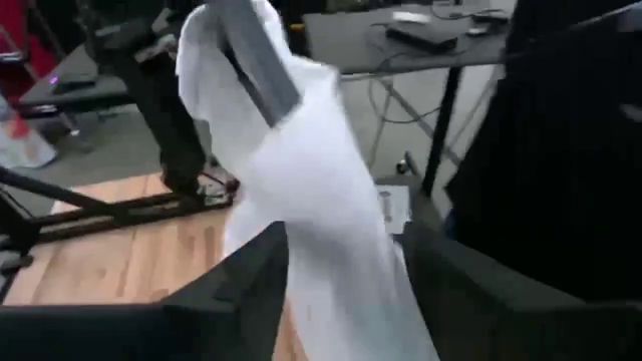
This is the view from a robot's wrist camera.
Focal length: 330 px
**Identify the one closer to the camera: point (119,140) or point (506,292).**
point (506,292)

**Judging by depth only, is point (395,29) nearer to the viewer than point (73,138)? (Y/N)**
Y

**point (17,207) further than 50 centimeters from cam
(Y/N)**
Y

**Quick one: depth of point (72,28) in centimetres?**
203.9

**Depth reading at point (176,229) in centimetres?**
73.9

